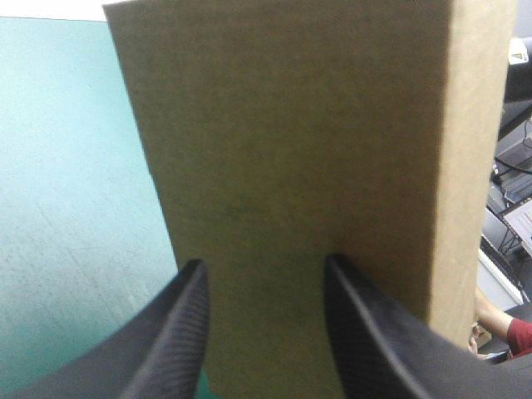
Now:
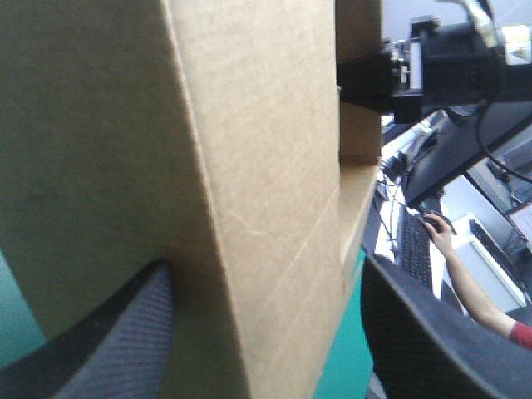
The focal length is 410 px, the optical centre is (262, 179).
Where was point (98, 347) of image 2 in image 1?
on the gripper
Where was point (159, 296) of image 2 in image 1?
on the gripper
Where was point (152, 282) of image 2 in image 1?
on the gripper
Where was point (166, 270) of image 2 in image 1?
on the gripper
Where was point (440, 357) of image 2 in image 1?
on the gripper
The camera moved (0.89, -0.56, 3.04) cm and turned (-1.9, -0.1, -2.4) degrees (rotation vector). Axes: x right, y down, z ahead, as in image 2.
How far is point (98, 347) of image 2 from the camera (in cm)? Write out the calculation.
Same point in image 1: it moves with the camera, so can't triangulate
Depth by eye ≈ 7.4 cm
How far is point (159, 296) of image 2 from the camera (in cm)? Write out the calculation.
Same point in image 1: it moves with the camera, so can't triangulate
Depth by eye ≈ 10.4 cm
